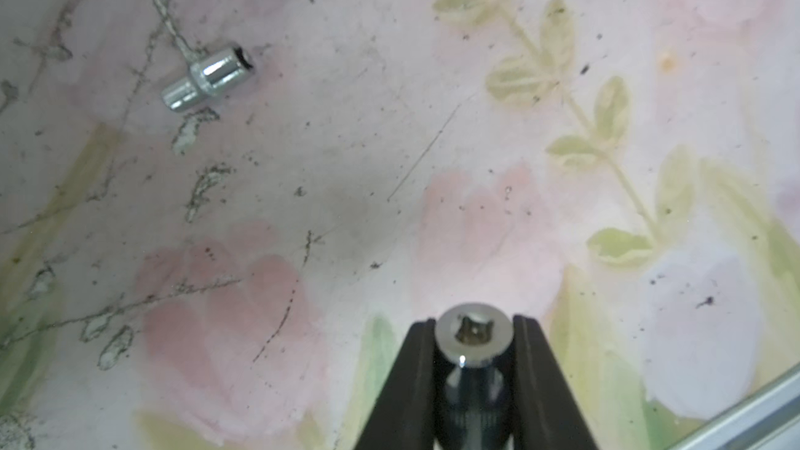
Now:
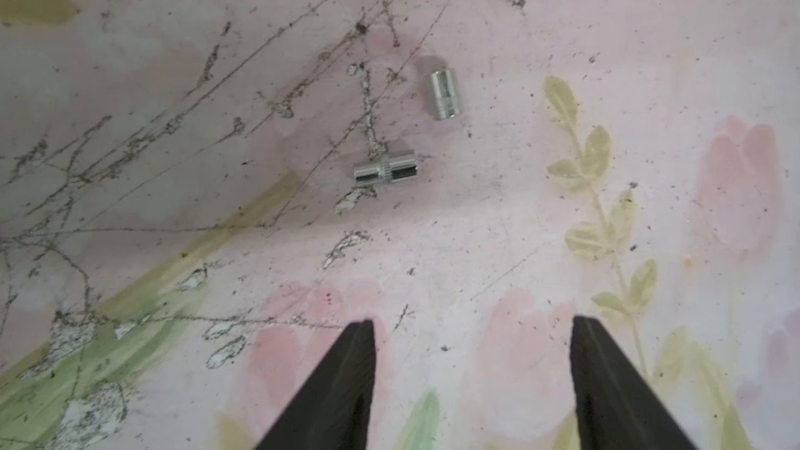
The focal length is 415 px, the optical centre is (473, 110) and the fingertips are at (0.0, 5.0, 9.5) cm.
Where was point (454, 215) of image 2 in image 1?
[328, 107]
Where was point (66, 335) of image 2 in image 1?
out of view
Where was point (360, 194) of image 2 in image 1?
[198, 122]
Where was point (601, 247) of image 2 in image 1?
[539, 83]
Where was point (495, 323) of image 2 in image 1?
[429, 217]
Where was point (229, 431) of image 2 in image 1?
[157, 425]
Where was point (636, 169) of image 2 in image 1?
out of view
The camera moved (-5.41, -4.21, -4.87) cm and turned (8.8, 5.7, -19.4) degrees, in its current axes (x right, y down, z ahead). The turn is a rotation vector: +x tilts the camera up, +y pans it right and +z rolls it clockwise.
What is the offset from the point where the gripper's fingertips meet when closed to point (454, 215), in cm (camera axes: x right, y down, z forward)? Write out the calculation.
Match in image 1: (328, 107)
Lens distortion: small
With the camera's turn undone = (328, 107) rotated by (-8.8, -5.7, 19.4) degrees = (279, 114)
Disparity in x = 279 - 454 = -175 px
Pixels from centre = 279 - 473 = -194 px
Depth = (focal length × move right - pixels from centre × move ahead) / disparity = (415 × (-5.41) - (-194) × (-4.87)) / (-175) = (-2245.15 - 944.78) / (-175) = -3189.93 / (-175) = 18.2 cm
Right of the camera ≈ -0.9 cm
Down from the camera ≈ 4.3 cm
Offset = (right, down, depth) - fingertips = (-0.9, 4.3, 18.2) - (0.0, 5.0, 9.5) = (-0.9, -0.7, 8.7) cm
Between the fingers? no
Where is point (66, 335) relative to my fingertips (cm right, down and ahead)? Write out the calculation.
Match in image 1: out of view, so can't triangulate
Depth by eye ≈ 15.0 cm
Right of the camera ≈ -14.8 cm
Down from the camera ≈ 7.7 cm
Offset = (right, down, depth) - fingertips = (-14.8, 7.7, 15.0) - (0.0, 5.0, 9.5) = (-14.8, 2.7, 5.5) cm
Between the fingers? no
